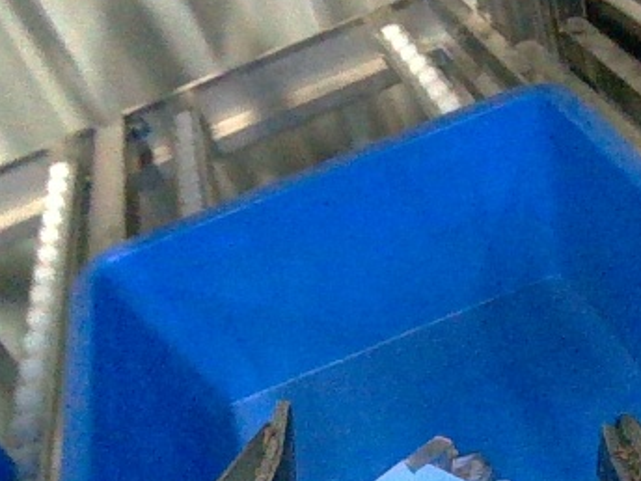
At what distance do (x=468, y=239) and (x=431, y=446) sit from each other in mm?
502

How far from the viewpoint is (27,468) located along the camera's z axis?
0.608 metres

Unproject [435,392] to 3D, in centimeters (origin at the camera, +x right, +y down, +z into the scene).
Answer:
(8.8, 11.6, 55.7)

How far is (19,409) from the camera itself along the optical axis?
0.669 metres

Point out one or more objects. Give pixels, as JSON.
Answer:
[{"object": "blue box", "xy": [351, 289]}]

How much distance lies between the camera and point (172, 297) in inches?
22.36

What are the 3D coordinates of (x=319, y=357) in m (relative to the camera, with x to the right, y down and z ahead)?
(0.000, 0.096, 0.612)

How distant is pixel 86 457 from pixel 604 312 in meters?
0.376

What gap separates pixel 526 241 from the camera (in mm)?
597

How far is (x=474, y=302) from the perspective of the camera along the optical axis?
61.5cm

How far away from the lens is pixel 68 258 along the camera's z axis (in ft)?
2.855

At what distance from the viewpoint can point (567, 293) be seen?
600mm

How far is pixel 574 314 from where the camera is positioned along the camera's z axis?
1.886ft

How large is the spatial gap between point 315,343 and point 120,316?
15.6cm
